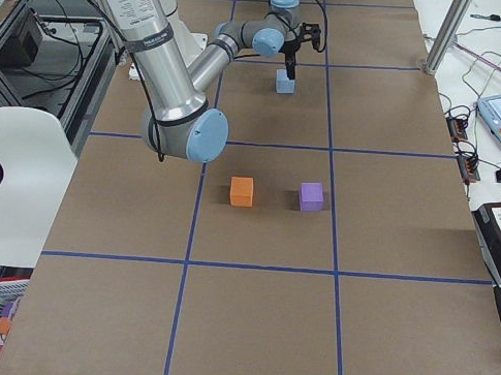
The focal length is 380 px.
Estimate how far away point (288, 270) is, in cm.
100.6
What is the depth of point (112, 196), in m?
1.132
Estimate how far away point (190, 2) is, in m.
1.696
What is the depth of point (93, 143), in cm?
123.9
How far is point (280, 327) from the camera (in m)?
0.925
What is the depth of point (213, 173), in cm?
118.0
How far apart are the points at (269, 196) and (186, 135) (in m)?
0.429
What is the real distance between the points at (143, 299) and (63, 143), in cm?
77.9
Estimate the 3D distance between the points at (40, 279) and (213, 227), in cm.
46.3
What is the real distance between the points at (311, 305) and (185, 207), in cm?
44.2
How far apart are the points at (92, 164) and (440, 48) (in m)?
1.230
